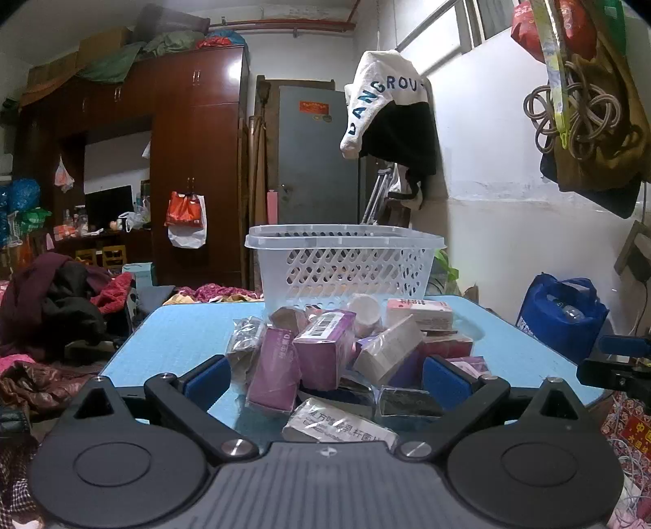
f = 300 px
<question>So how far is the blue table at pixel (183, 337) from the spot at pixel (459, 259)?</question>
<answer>1.17 m</answer>
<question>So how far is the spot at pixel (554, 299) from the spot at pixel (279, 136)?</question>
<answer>2.52 m</answer>
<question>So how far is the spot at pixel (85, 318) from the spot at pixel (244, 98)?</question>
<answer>2.39 m</answer>
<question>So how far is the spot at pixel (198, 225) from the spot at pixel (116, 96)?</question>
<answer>1.53 m</answer>
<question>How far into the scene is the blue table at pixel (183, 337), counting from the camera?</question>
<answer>0.38 m</answer>
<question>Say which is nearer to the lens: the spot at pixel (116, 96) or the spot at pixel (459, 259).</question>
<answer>the spot at pixel (459, 259)</answer>
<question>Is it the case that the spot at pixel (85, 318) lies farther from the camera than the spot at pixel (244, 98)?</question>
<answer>no</answer>
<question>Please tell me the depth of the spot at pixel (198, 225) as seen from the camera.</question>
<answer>2.23 m</answer>
